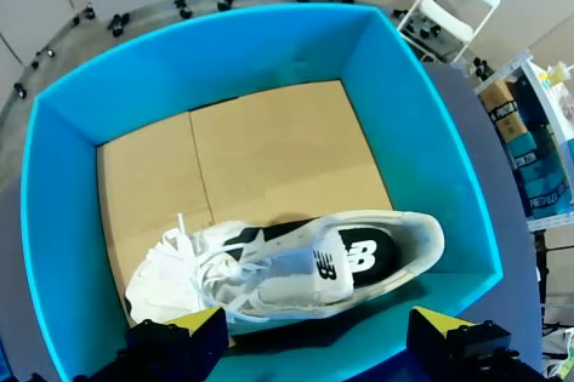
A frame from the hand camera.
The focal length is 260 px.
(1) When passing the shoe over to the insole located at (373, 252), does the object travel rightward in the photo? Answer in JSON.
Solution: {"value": "yes"}
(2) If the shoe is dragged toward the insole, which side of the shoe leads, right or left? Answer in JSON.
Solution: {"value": "right"}
